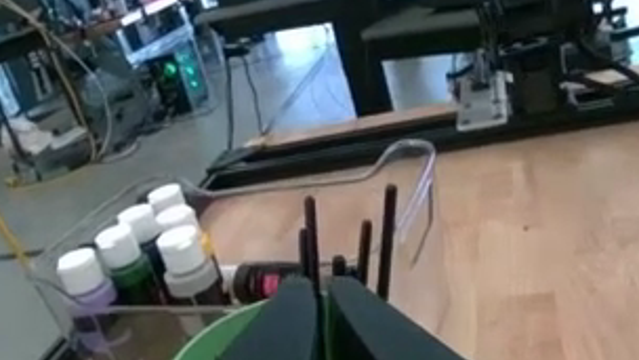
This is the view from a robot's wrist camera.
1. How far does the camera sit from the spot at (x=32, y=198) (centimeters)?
around 396.6 centimeters
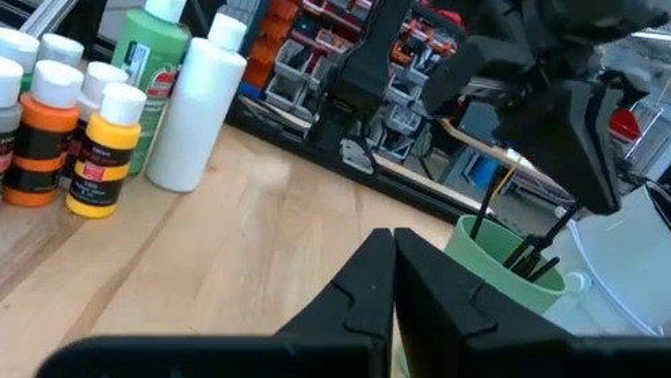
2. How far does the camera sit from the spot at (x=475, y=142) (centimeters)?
around 214.6 centimeters
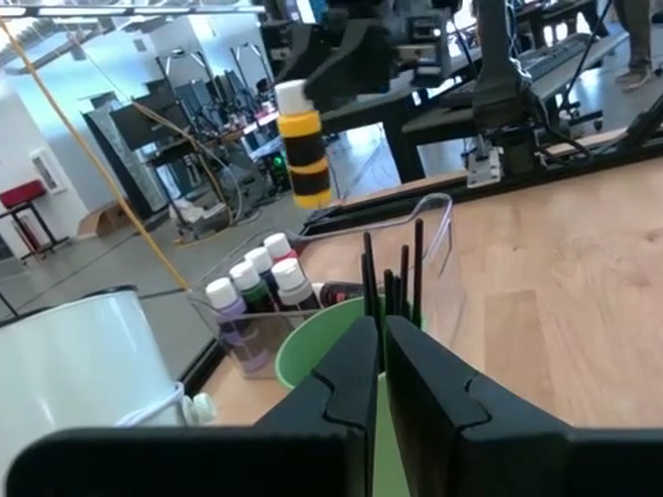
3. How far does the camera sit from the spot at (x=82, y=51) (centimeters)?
around 501.0 centimeters
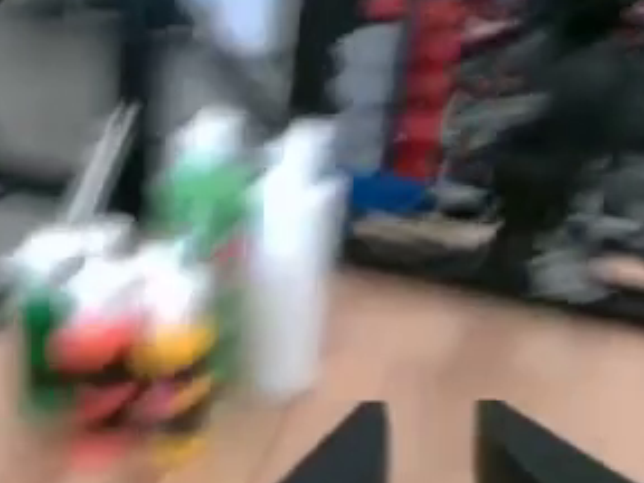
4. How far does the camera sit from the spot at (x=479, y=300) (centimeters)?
around 63.6 centimeters
